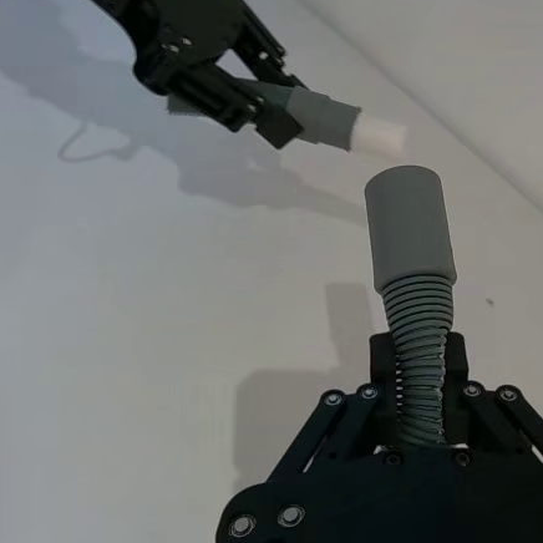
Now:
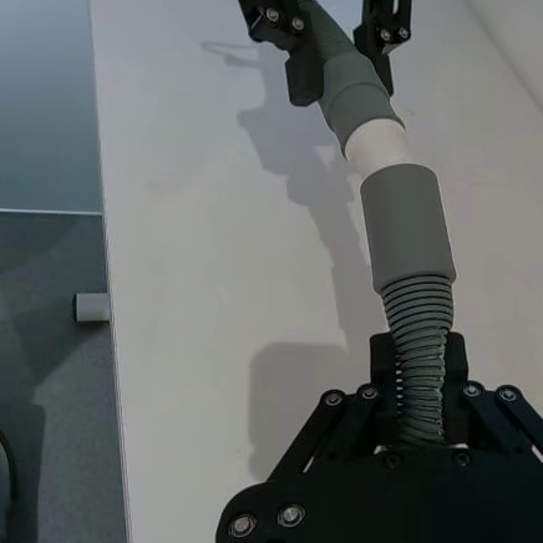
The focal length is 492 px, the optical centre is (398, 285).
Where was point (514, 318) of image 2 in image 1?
hidden
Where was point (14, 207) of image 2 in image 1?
out of view
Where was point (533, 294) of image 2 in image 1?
hidden
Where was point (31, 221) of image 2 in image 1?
out of view
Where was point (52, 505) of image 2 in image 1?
out of view
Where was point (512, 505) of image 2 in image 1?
on the gripper
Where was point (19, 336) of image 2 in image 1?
out of view
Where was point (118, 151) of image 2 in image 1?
out of view
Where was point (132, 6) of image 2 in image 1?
out of view
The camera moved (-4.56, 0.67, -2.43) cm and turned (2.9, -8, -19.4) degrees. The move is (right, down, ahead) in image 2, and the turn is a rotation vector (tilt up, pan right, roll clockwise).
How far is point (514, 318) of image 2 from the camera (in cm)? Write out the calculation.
Same point in image 1: hidden, so can't triangulate
Depth by eye ≈ 33.8 cm
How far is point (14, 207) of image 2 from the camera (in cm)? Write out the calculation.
Same point in image 1: out of view, so can't triangulate
Depth by eye ≈ 115.2 cm
